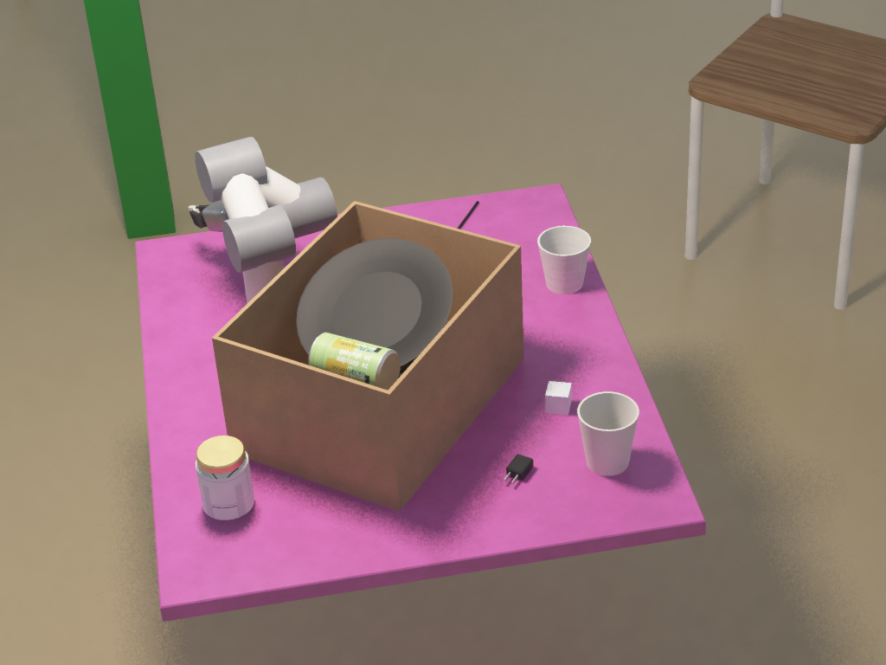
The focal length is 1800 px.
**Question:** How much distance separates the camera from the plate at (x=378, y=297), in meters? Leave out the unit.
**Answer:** 2.74

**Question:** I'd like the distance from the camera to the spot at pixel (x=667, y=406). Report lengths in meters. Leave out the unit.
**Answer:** 3.80

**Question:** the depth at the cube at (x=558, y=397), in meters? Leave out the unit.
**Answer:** 2.76

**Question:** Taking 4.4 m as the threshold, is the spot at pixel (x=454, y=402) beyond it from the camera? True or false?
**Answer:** false

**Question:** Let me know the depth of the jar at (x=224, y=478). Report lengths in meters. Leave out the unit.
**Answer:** 2.57

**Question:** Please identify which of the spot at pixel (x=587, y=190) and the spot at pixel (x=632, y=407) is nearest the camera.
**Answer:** spot at pixel (x=632, y=407)

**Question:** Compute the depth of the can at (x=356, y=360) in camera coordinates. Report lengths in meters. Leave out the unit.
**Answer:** 2.59

